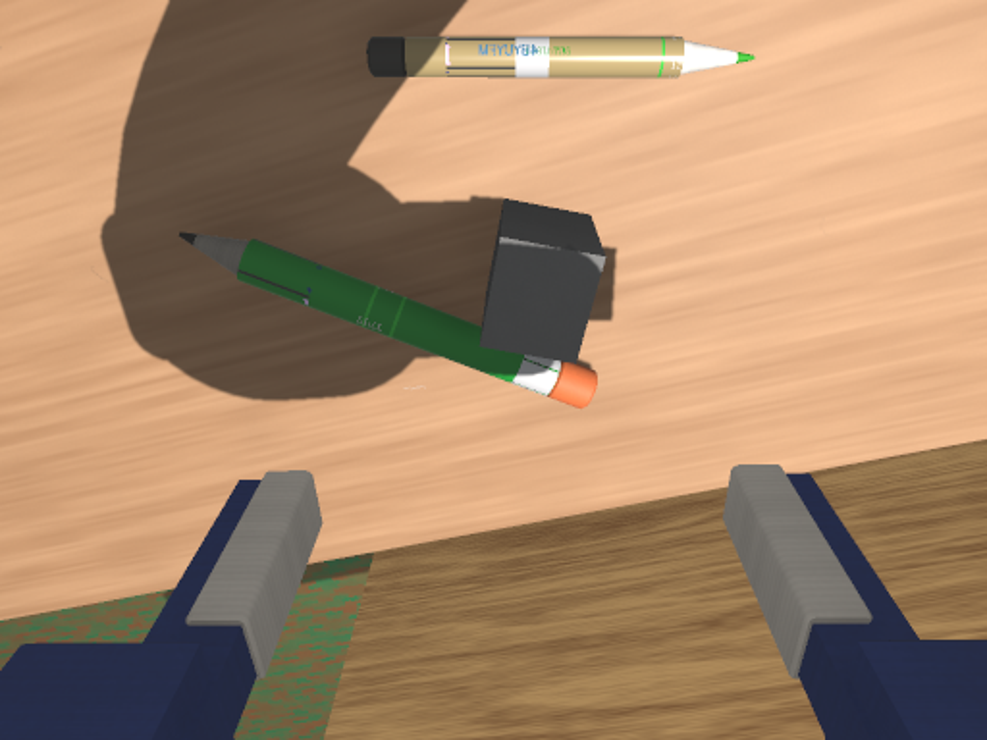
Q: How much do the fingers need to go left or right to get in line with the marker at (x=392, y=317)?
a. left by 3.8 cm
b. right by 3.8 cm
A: a. left by 3.8 cm
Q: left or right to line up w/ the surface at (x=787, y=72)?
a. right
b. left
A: a. right
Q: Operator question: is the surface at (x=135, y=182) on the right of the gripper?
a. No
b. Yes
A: a. No
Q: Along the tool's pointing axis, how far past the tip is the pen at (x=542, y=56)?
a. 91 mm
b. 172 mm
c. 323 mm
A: a. 91 mm
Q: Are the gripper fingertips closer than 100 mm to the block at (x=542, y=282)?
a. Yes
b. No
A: a. Yes
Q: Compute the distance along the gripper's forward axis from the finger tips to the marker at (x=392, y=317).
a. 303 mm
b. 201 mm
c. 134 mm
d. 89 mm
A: d. 89 mm
